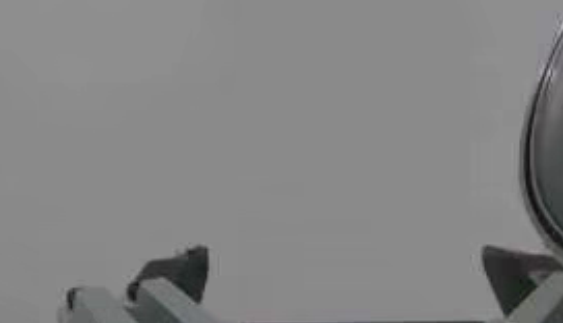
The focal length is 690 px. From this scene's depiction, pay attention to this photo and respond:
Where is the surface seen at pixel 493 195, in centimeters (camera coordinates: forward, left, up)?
(60.9, -19.0, -3.0)

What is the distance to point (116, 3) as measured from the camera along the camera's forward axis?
573 mm

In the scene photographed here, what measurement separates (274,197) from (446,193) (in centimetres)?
15.3

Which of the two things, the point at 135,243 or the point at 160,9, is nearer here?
the point at 160,9

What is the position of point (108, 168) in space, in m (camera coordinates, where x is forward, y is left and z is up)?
(0.617, 0.153, -0.005)

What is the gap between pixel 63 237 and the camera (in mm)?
638

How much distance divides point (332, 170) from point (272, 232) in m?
0.080

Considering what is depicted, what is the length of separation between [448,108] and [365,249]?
0.148 meters

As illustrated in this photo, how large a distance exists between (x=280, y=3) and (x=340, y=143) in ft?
0.436

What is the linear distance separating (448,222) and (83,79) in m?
0.346

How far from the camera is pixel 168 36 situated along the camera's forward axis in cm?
58.0

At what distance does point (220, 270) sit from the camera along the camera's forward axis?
64.1 cm

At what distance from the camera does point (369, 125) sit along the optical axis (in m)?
0.595

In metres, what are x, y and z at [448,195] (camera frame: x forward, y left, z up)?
(0.611, -0.149, -0.030)

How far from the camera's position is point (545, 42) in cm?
56.4

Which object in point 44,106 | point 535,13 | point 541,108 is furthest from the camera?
point 44,106

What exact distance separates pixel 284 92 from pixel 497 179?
20.4 cm

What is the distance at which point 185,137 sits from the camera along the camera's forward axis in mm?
605

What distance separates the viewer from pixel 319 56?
0.579 m

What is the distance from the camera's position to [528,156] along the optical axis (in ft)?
1.118

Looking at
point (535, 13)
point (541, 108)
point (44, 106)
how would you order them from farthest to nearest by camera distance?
point (44, 106) → point (535, 13) → point (541, 108)
